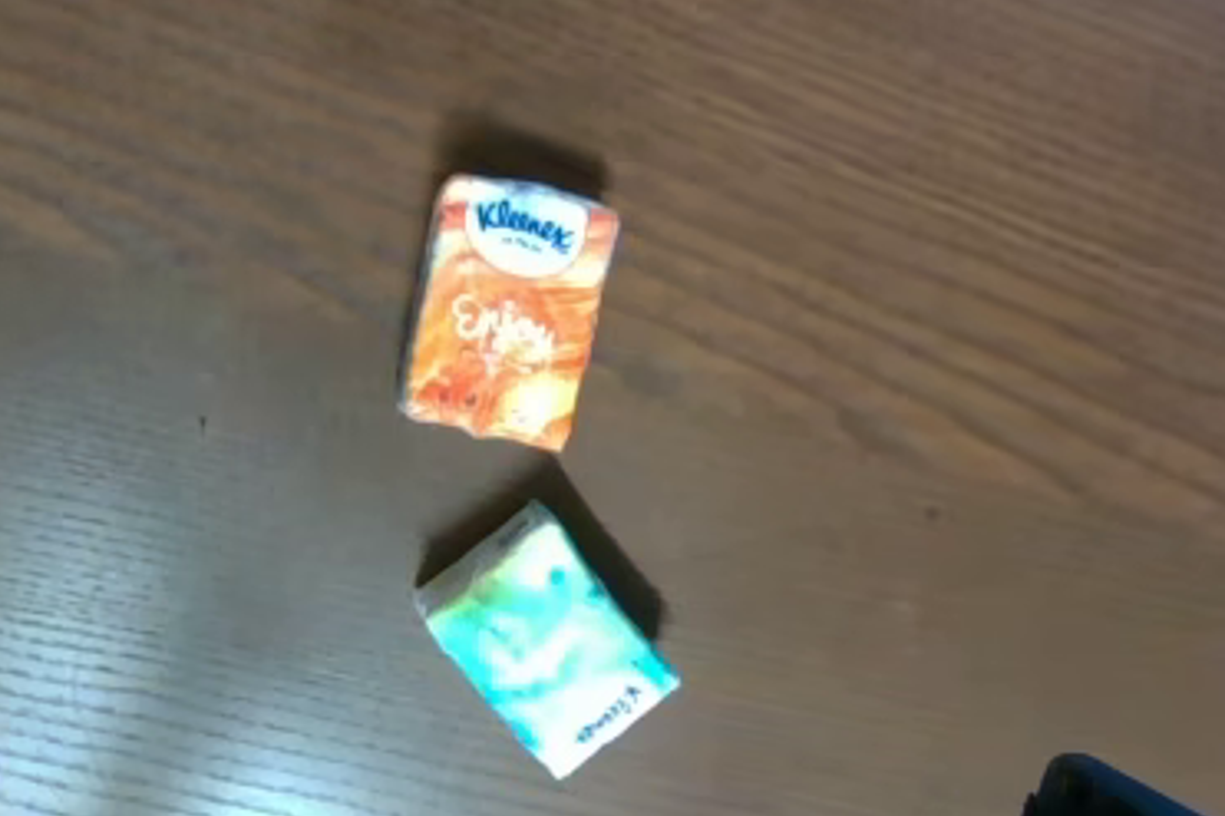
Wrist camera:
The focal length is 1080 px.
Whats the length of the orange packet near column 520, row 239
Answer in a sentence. My estimate is 75 mm.
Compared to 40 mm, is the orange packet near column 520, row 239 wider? yes
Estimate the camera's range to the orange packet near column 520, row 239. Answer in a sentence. It's about 310 mm away.
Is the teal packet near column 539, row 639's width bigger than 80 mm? no
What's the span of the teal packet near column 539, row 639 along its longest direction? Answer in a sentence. I make the teal packet near column 539, row 639 about 77 mm.
